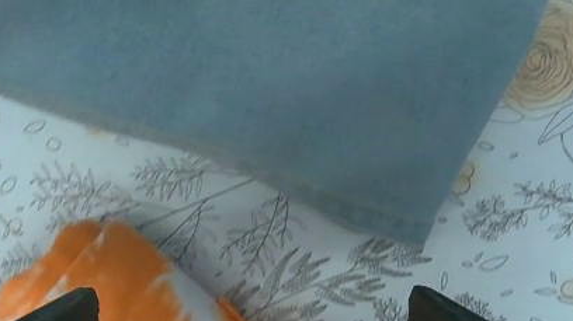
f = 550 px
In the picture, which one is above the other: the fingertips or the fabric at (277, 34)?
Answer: In the picture, the fabric at (277, 34) is above the fingertips.
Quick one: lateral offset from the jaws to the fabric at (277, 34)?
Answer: Lining my fingers up with the fabric at (277, 34) takes a sideways move of 8 mm right.
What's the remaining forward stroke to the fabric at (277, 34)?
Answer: The remaining forward travel before the fingers are even with the fabric at (277, 34) is 87 mm.
